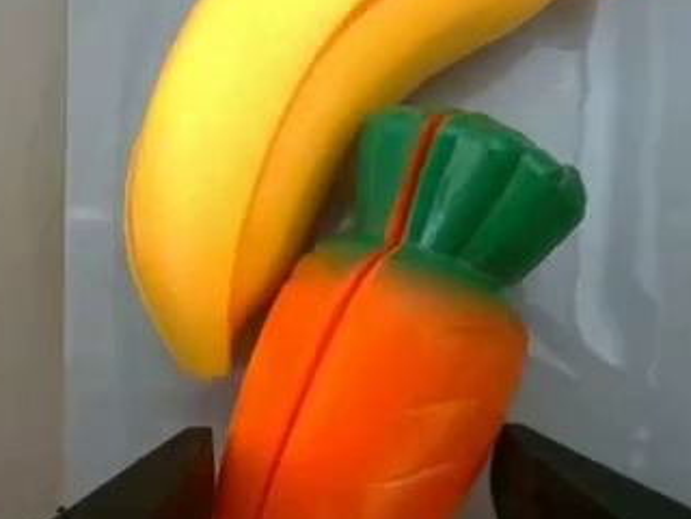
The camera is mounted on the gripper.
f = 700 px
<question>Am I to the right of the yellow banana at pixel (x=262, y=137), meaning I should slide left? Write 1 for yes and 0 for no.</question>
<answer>1</answer>
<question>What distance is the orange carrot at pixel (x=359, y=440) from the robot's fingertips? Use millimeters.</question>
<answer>I'd put it at 23 mm.</answer>
